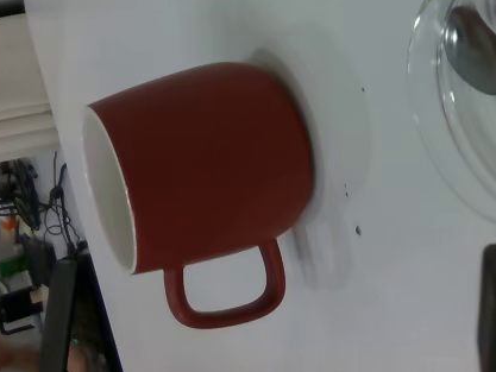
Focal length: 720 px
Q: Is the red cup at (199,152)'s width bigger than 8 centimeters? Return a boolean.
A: true
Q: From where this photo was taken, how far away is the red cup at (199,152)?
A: Depth: 30.5 centimeters.
